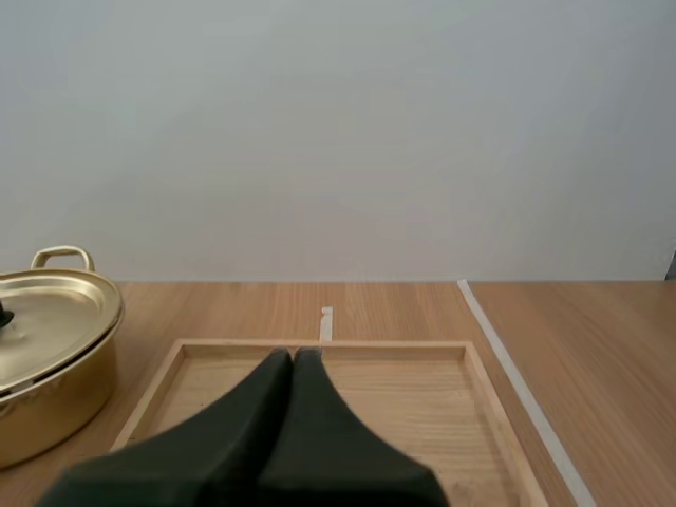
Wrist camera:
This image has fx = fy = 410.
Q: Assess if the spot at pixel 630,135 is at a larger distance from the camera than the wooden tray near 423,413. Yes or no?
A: Yes.
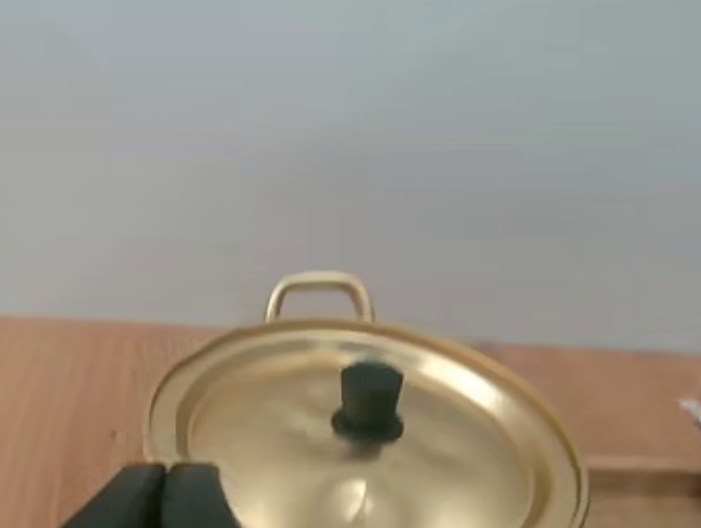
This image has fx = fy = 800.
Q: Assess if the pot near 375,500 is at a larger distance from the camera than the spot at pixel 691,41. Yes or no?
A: No.
